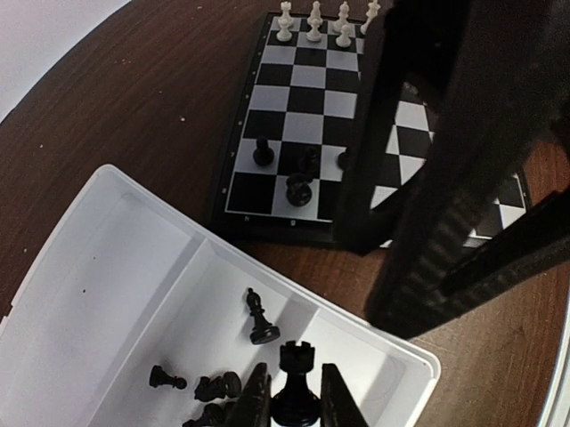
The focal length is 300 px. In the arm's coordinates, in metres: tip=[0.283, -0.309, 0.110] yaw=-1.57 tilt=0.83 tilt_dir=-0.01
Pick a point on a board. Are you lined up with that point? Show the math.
Board: pixel (297, 100)
Going straight down, the gripper lands at: (296, 378)
Error right in the picture ≈ 0.001 m
Error up in the picture ≈ 0.207 m
Picture right, in the arm's axes = (cos(yaw), sin(yaw)) = (cos(-1.57), sin(-1.57)) = (0.001, -1.000)
Picture up, in the arm's axes = (-sin(yaw), cos(yaw)) = (1.000, 0.001)
Move = error right × picture right + error up × picture up = 0.001 × (0.001, -1.000) + 0.207 × (1.000, 0.001) = (0.207, -0.001) m
New position = tip + move = (0.283, -0.309) + (0.207, -0.001) = (0.490, -0.310) m
Length of the move = √(0.207² + (-0.001)²) = 0.207 m
Lined up (within 0.02 m)? 0.207 ≥ 0.02, so no
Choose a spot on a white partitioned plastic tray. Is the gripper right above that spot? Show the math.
White partitioned plastic tray: pixel (131, 288)
Going straight down, the gripper lands at: (296, 378)
Error right in the picture ≈ -0.121 m
Error up in the picture ≈ 0.044 m
Picture right, in the arm's axes = (cos(yaw), sin(yaw)) = (cos(-1.57), sin(-1.57)) = (0.001, -1.000)
Picture up, in the arm's axes = (-sin(yaw), cos(yaw)) = (1.000, 0.001)
Move = error right × picture right + error up × picture up = -0.121 × (0.001, -1.000) + 0.044 × (1.000, 0.001) = (0.044, 0.121) m
New position = tip + move = (0.283, -0.309) + (0.044, 0.121) = (0.327, -0.188) m
Length of the move = √(0.044² + 0.121²) = 0.129 m
Lined up (within 0.02 m)? 0.129 ≥ 0.02, so no
